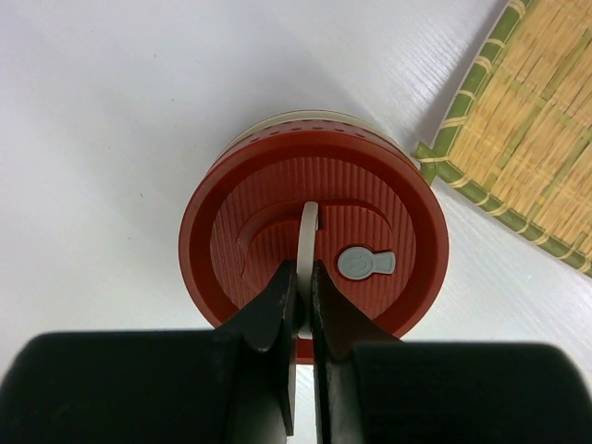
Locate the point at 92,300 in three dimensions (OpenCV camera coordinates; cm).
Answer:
(-14.1, 5.2, 24.2)

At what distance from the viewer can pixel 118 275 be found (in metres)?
0.236

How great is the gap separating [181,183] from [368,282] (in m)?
0.127

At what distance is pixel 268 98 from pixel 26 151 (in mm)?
151

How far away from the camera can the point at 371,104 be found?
0.200 m

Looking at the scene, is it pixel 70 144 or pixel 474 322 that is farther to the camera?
pixel 474 322

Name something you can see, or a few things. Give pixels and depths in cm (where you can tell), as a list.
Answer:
- lunch box (277, 125)
- mat (537, 111): 19.2 cm

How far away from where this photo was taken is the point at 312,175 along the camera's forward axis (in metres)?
0.139

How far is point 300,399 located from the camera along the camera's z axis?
0.259 meters

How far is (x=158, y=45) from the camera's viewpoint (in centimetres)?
19.6

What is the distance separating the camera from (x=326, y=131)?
0.426ft

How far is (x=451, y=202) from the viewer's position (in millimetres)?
213

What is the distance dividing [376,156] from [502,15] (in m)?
0.115

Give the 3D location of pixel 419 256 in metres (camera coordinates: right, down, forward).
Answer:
(0.051, 0.015, 0.156)

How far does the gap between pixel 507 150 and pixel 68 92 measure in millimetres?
249

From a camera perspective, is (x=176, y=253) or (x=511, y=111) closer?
(x=511, y=111)

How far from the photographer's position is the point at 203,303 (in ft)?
0.527

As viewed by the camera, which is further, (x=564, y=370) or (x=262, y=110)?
(x=262, y=110)
